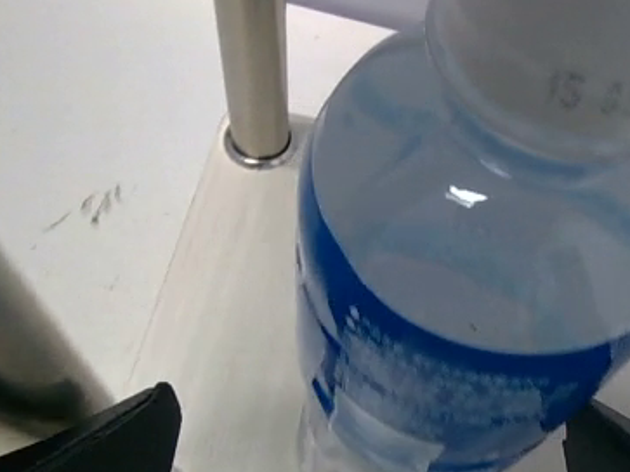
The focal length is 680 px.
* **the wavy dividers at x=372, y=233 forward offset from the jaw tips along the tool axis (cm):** Not in frame.
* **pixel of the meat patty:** Not found.
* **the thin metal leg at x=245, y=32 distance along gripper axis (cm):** 14.8
